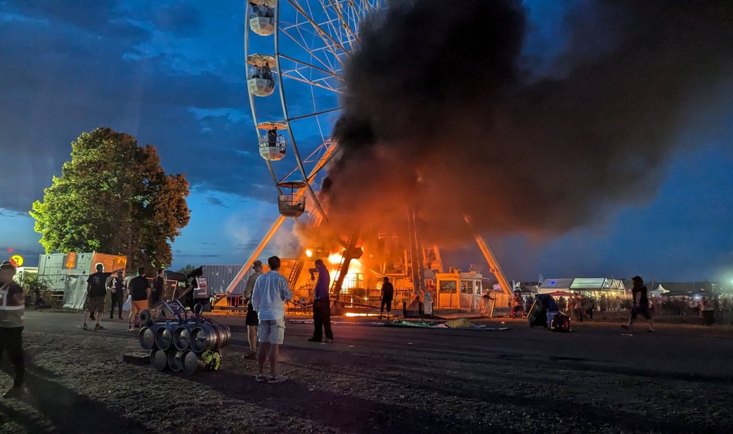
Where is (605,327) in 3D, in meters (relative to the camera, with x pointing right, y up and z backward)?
(6.98, -3.22, -14.45)

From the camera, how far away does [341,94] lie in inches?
947

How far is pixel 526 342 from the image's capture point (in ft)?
32.3

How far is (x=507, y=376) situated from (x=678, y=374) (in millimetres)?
2233

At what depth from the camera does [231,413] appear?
4.18 m

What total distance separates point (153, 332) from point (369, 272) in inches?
937

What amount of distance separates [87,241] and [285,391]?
84.9ft

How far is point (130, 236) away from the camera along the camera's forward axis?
89.0ft

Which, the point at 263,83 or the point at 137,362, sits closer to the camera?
the point at 137,362

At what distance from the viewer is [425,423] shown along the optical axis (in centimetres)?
392

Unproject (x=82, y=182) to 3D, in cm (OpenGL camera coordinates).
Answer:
(-1526, 186, -2661)

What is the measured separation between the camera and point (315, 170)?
26.9 meters

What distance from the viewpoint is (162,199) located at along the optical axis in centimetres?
2812

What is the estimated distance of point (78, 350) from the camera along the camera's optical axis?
25.8ft

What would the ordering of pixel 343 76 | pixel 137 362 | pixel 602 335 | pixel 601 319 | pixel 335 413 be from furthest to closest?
1. pixel 343 76
2. pixel 601 319
3. pixel 602 335
4. pixel 137 362
5. pixel 335 413

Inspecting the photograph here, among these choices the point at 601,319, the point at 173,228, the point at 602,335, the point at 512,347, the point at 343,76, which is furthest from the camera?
the point at 173,228

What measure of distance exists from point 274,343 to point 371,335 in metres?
5.79

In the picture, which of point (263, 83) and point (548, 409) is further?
point (263, 83)

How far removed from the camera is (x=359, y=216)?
79.2ft

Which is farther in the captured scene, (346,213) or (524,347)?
(346,213)

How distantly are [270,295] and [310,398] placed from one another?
1.33 metres

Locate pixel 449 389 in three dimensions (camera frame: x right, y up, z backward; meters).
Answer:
(0.86, -1.78, -5.11)

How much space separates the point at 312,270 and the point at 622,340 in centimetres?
689
